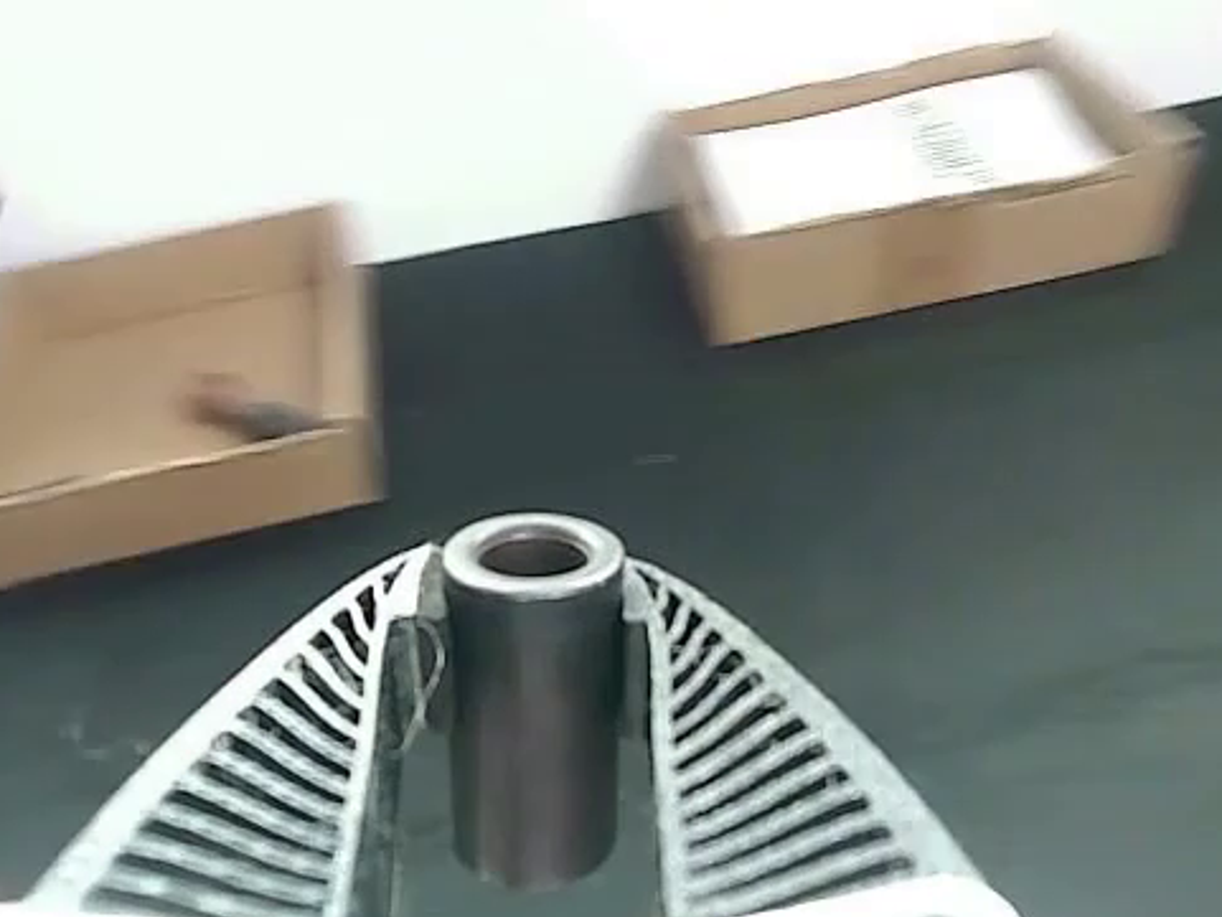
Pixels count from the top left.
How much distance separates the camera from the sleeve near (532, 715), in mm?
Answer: 125 mm, roughly.
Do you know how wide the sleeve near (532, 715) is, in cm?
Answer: Approximately 1.9 cm.
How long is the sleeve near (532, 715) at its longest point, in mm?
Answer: 43 mm.
